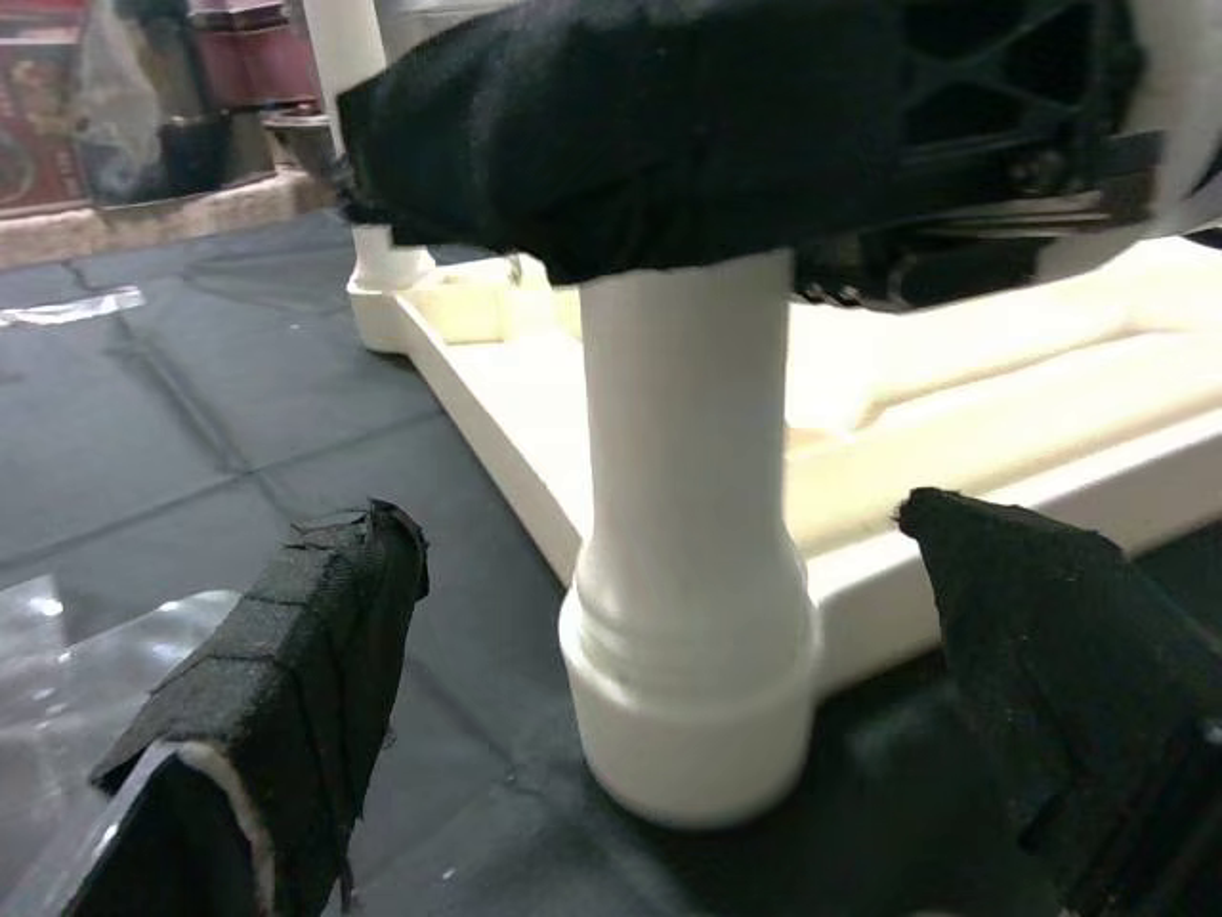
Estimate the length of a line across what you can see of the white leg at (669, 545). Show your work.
Physical span ~ 4.0 cm
Edges: (583, 552), (788, 537)
Span in the image = sqrt((788 - 583)**2 + (552 - 537)**2) = 206 px
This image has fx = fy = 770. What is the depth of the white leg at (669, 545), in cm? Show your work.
Distance from the camera = focal length * physical span / span in the image = 770 * 4.0 / 206 = 15.0 cm
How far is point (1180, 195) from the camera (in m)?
0.103
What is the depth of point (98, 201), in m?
0.978
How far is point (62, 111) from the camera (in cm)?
94.0
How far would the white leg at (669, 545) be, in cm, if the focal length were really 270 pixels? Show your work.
Distance from the camera = focal length * physical span / span in the image = 270 * 4.0 / 206 = 5.2 cm
